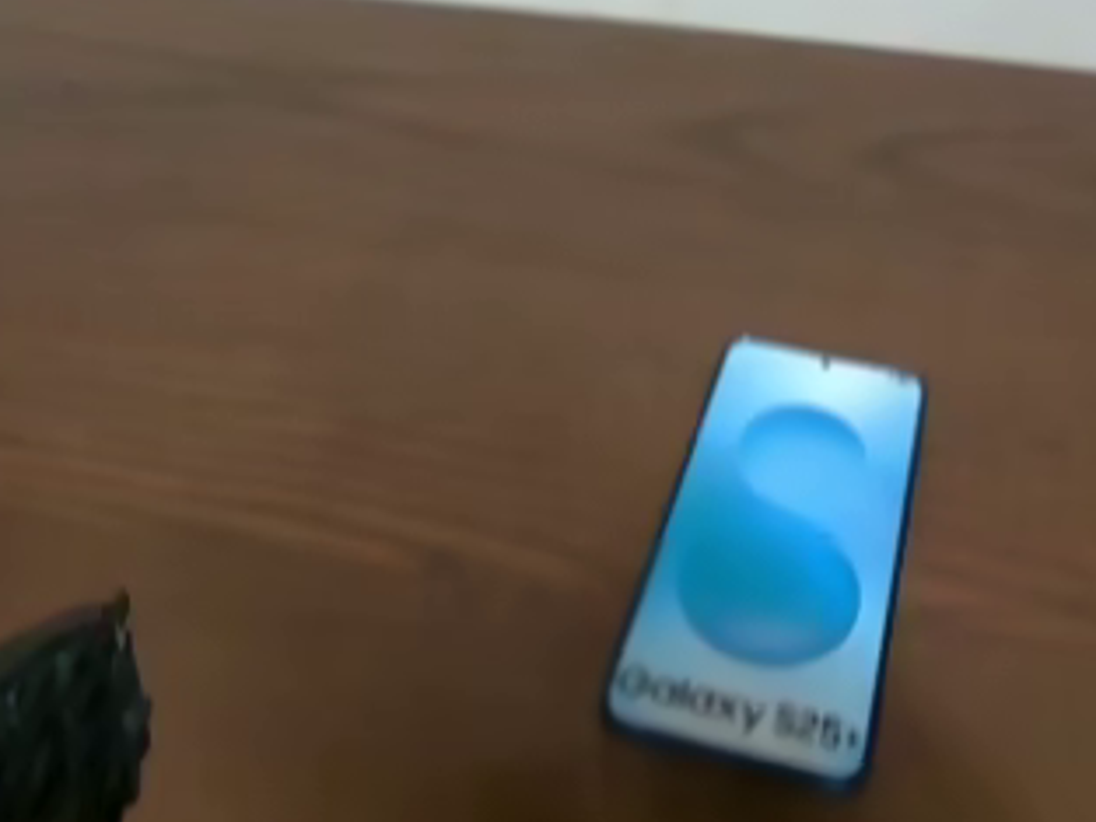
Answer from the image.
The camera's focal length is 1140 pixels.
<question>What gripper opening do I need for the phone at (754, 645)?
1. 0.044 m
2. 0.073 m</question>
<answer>2. 0.073 m</answer>
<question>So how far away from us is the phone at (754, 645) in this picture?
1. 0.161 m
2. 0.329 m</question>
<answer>2. 0.329 m</answer>
